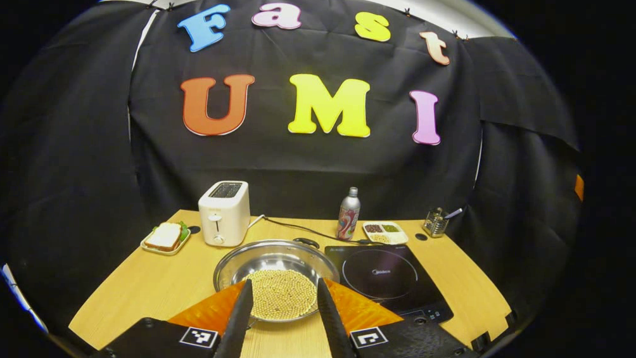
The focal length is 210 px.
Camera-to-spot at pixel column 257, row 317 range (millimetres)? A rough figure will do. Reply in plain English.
242 millimeters.

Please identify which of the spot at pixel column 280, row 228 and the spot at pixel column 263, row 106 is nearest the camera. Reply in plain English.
The spot at pixel column 280, row 228, by the look of it.

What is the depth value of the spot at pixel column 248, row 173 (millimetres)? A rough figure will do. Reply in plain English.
I'd say 773 millimeters.

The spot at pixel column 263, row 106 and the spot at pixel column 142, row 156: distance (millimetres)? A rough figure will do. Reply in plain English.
~564 millimeters

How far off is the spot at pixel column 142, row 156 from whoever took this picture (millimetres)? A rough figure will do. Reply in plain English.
607 millimeters from the camera.

